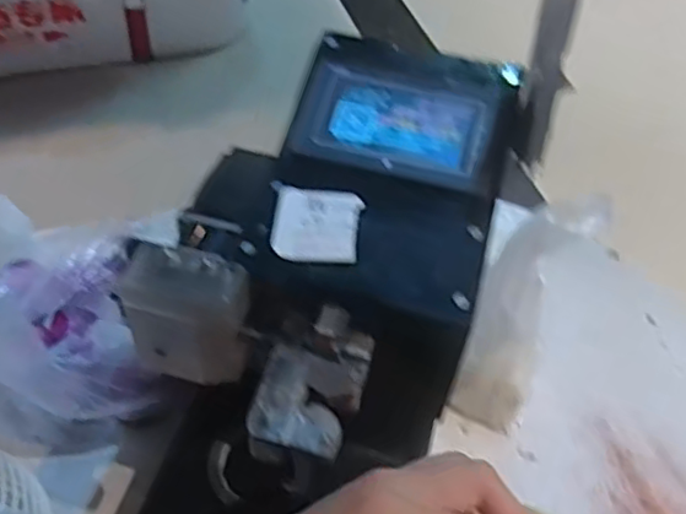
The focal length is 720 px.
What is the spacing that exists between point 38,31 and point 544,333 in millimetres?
1898

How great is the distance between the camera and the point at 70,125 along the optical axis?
2455 millimetres

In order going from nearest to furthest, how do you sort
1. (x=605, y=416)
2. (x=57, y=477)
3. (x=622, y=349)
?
(x=57, y=477) → (x=605, y=416) → (x=622, y=349)

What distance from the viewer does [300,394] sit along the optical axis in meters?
0.428

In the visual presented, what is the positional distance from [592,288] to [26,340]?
0.699 m

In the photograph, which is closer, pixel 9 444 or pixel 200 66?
pixel 9 444

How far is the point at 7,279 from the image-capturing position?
0.810m

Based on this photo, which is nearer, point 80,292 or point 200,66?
point 80,292

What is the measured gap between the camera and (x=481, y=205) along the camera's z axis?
490 mm

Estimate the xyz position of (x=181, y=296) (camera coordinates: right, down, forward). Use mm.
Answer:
(-97, 23, 430)

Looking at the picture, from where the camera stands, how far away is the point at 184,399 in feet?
2.450

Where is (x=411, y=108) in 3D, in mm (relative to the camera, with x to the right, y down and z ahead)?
(49, -106, 519)

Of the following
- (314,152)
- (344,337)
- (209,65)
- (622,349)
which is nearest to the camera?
(344,337)

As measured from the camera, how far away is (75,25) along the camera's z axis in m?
2.188

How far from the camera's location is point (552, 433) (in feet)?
2.667

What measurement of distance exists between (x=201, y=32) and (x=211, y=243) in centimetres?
204.6

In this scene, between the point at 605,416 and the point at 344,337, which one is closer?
the point at 344,337

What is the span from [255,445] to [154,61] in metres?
2.175

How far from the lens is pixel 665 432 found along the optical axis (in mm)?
889

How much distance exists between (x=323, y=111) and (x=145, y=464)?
44.6 cm

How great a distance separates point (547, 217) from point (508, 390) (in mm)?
204

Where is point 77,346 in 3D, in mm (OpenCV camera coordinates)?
(-291, 98, 785)

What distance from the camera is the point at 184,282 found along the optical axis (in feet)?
1.422
